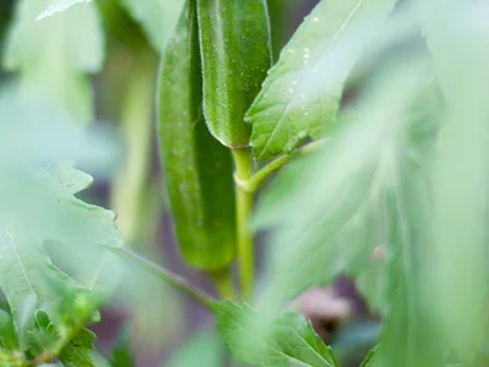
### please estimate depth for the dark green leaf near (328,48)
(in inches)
~16.6 inches

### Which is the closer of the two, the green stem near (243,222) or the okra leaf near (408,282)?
The okra leaf

